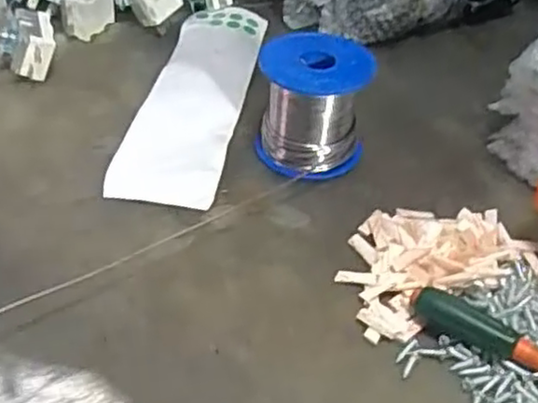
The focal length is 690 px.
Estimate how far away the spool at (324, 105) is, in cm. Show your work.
Edge pixels: (316, 32), (316, 179)
True span ≈ 8.6 cm
Apparent span = 179 − 32 = 147 px
Depth = focal length × true span / apparent span = 690 × 8.6 / 147 = 40.4 cm
